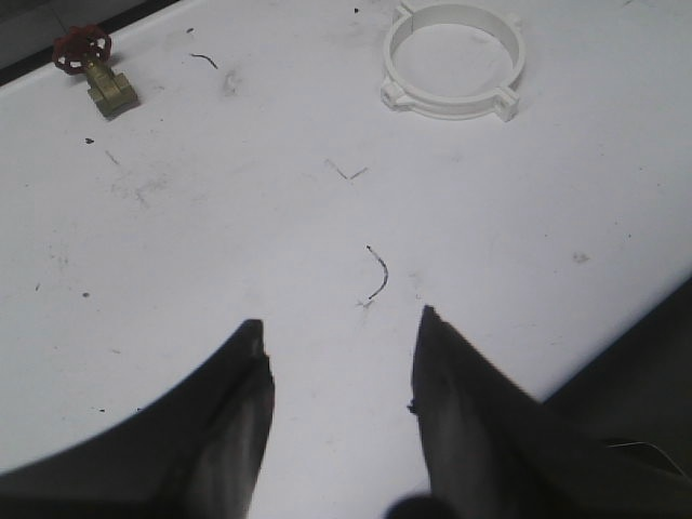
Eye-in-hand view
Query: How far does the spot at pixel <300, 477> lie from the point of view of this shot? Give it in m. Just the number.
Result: 0.315
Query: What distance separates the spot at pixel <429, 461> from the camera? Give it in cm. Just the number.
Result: 11.0
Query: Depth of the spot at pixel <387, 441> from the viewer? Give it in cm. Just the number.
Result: 32.2
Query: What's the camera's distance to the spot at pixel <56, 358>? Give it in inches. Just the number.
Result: 14.1
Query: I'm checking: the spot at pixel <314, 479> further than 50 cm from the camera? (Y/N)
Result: N
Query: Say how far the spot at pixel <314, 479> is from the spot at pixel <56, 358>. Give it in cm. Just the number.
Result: 19.1
